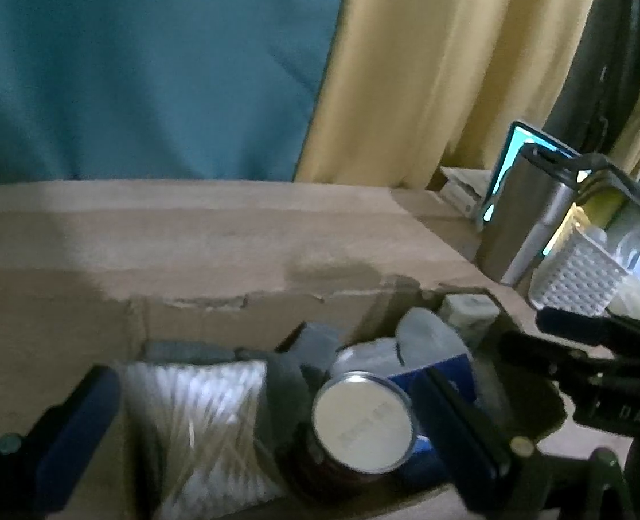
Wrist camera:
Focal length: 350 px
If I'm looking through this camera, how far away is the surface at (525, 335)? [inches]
6.2 inches.
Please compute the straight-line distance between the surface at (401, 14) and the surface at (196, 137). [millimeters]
279 millimeters.
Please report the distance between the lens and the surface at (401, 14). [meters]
0.322 meters.
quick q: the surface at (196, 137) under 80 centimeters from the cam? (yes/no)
Yes.
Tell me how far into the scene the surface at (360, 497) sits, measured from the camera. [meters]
0.167 meters.
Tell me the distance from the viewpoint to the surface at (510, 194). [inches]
14.0 inches.
